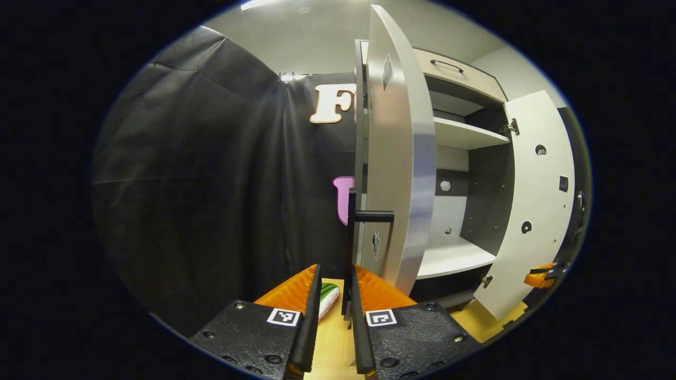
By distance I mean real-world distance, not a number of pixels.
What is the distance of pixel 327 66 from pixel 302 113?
195 mm

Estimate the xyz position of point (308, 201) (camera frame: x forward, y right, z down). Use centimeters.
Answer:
(38.9, -6.7, 2.4)

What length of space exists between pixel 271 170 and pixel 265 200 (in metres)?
0.082

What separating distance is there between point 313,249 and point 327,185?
0.182 metres

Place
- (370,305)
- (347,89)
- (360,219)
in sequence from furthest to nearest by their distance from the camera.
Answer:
(347,89) → (360,219) → (370,305)

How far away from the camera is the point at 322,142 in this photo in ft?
1.235

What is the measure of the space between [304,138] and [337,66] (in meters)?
0.269

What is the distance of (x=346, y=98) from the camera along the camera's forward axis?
34.4 centimetres

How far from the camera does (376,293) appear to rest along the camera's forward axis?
0.082 meters

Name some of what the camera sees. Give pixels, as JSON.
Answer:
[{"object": "drawer", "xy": [446, 64]}]

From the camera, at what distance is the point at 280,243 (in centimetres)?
39.3

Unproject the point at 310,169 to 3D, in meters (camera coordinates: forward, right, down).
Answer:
(0.384, -0.063, -0.061)

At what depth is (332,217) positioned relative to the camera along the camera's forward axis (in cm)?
38.6

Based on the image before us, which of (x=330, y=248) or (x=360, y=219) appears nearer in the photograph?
(x=360, y=219)

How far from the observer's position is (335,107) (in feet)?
1.154

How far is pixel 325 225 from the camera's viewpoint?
1.275 ft

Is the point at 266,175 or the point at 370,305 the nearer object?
the point at 370,305

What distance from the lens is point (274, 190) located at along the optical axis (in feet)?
1.258
